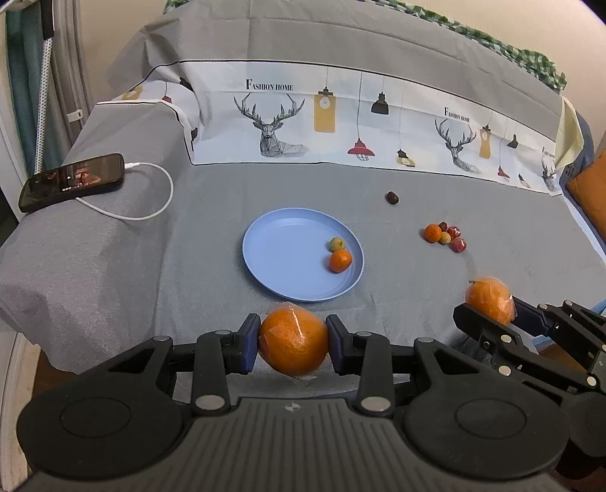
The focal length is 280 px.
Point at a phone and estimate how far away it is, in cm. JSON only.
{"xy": [72, 182], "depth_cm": 27.4}
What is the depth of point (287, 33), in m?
0.568
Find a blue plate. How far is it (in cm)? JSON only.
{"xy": [288, 273], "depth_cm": 43.9}
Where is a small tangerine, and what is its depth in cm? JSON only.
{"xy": [340, 261], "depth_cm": 43.8}
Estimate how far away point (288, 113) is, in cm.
68.8
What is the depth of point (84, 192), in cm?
27.7
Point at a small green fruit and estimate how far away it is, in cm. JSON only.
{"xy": [336, 243], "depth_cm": 47.3}
